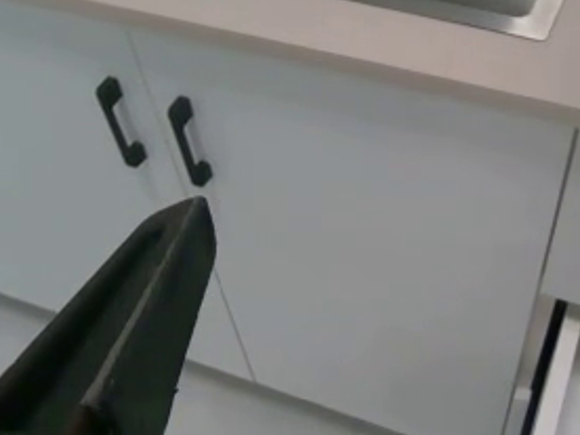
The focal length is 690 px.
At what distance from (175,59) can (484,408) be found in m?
0.536

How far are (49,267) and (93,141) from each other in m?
0.348

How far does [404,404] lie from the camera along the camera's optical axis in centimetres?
88.0

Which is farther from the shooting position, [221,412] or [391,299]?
[221,412]

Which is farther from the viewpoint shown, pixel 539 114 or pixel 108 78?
pixel 108 78

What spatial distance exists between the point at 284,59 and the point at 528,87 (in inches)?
7.11

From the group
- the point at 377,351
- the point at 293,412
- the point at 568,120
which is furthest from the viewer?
the point at 293,412

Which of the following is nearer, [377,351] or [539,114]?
[539,114]

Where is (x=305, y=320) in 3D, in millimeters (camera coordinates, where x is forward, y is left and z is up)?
(825, -19, -124)

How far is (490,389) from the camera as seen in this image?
0.764 meters

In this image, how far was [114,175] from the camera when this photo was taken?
771 mm

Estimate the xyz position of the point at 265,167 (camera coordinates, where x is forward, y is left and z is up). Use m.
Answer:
(0.644, 0.021, 0.046)

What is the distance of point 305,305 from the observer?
800 millimetres

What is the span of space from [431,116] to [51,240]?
0.625 m

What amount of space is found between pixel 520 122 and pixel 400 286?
0.263 metres

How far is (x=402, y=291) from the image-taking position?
0.696 m

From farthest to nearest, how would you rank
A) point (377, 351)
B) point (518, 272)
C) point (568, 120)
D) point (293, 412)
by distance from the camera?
point (293, 412) → point (377, 351) → point (518, 272) → point (568, 120)

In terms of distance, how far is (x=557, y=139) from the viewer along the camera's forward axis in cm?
47.1

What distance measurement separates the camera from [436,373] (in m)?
0.788

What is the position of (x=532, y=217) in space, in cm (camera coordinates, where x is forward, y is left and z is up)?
(53.8, -19.9, 0.1)

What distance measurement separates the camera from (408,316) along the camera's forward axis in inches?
28.45

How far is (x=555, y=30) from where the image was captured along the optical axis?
1.631 ft

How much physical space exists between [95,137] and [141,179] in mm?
60
